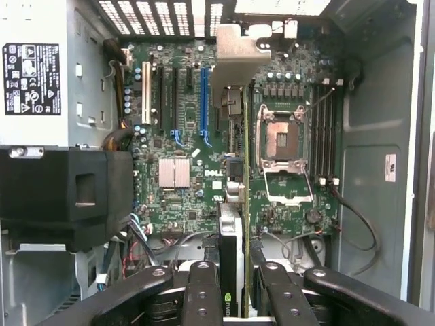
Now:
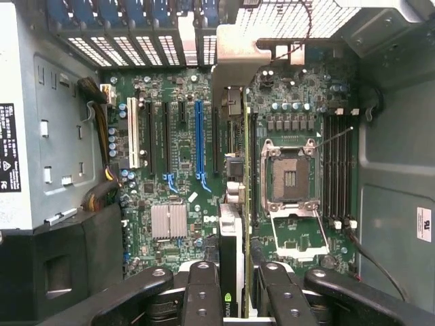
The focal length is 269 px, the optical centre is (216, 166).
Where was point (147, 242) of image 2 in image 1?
[154, 192]
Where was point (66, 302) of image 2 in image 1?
[91, 212]
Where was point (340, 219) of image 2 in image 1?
[325, 177]
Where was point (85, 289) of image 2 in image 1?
[105, 207]
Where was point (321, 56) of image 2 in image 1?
[312, 34]
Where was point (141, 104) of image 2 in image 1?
[154, 68]
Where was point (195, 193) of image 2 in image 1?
[198, 150]
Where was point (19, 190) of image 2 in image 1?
[59, 114]
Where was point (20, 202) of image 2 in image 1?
[60, 124]
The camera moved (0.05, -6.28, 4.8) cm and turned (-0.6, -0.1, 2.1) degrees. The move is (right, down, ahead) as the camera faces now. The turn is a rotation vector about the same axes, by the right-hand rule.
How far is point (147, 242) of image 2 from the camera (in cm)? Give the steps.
In image 1: (154, 192)
Lens distortion: small
Corrected for the turn = (154, 192) rotated by (0.6, 0.1, -2.1) degrees = (155, 191)
Shift in y = 191 - 242 = -51 px
Pixels from centre = 191 - 166 = 25 px
Depth = (focal length * move down - pixels from centre * move ahead) / shift = (269 * (-6.28) - 25 * 4.8) / (-51) = (-1689.32 - 120) / (-51) = -1809.32 / (-51) = 35.5 cm
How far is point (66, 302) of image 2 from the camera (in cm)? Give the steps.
In image 1: (91, 212)
Lens distortion: small
Corrected for the turn = (91, 212) rotated by (0.6, 0.1, -2.1) degrees = (94, 214)
Shift in y = 214 - 302 = -88 px
Pixels from centre = 214 - 166 = 48 px
Depth = (focal length * move down - pixels from centre * move ahead) / shift = (269 * (-6.28) - 48 * 4.8) / (-88) = (-1689.32 - 230.4) / (-88) = -1919.72 / (-88) = 21.8 cm
